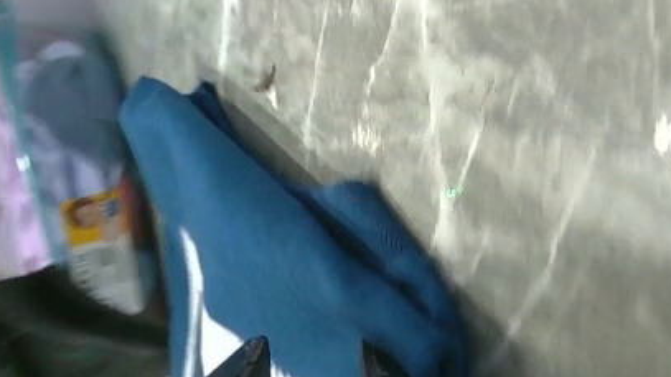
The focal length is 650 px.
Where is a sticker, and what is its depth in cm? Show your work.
Pixel: (101, 255)
Endpoints: (68, 262), (134, 250)
Span in pixels = √((134 - 68)² + (262 - 250)²) = 67 px
Real span ≈ 5.3 cm
Depth = focal length × real span / span in pixels = 650 × 5.3 / 67 = 51.4 cm
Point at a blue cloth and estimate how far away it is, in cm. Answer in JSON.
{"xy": [314, 269], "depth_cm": 15.2}
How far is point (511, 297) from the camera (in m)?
0.110
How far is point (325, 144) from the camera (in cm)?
16.7
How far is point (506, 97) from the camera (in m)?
0.098
